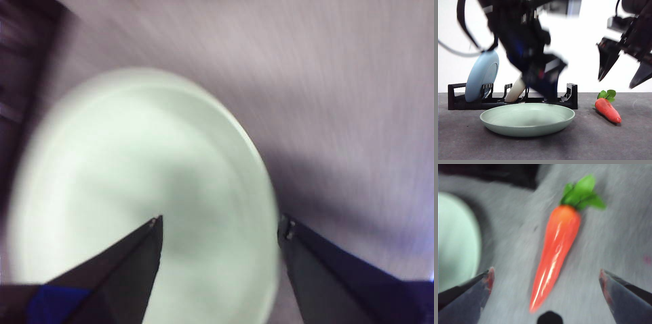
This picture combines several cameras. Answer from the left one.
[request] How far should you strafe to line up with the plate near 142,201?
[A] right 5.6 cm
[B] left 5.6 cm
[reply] B
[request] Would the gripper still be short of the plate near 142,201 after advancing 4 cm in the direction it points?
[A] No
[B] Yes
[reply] B
